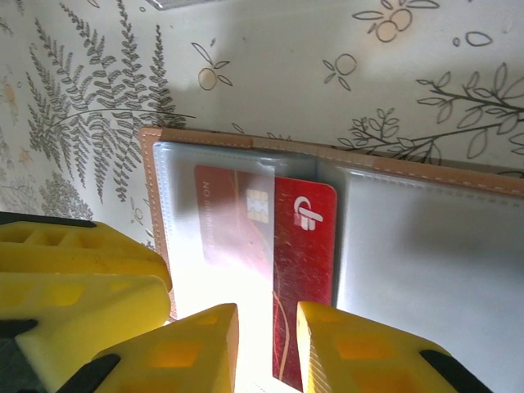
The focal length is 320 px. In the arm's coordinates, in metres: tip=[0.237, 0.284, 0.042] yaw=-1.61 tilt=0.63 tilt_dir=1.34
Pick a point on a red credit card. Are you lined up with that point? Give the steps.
Red credit card: pixel (304, 204)
Spot straight below the gripper: (299, 287)
Offset right in the image ≈ 0.002 m
Offset up in the image ≈ 0.030 m
Image right, in the arm's axes = (cos(yaw), sin(yaw)) = (cos(-1.61), sin(-1.61)) = (-0.039, -0.999)
Image up, in the arm's axes = (-sin(yaw), cos(yaw)) = (0.999, -0.039)
Move = offset right × image right + offset up × image up = 0.002 × (-0.039, -0.999) + 0.030 × (0.999, -0.039) = (0.030, -0.003) m
Target = tip + move = (0.237, 0.284) + (0.030, -0.003) = (0.267, 0.281) m
Distance to move = √(0.030² + (-0.003)²) = 0.030 m
Lined up (within 0.02 m)? 0.030 ≥ 0.02, so no
